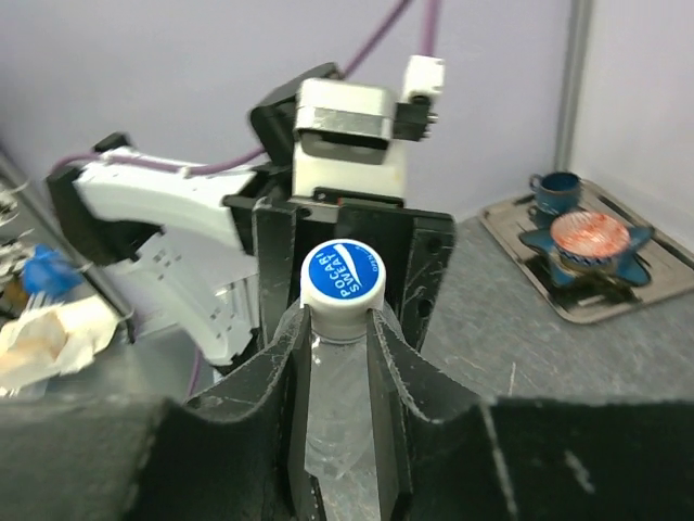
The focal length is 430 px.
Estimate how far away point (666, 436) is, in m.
0.032
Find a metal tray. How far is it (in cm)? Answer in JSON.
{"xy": [596, 301], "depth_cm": 69.0}
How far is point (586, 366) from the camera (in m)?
0.614
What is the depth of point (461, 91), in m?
0.813
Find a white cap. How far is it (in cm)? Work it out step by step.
Position in the image: (343, 270)
Edges: (343, 239), (343, 340)
Size in the image = 340 − 239 = 101 px
Actual size ≈ 3.7 cm
Distance from the camera = focal length × actual size / size in the image = 430 × 3.7 / 101 = 15.8 cm
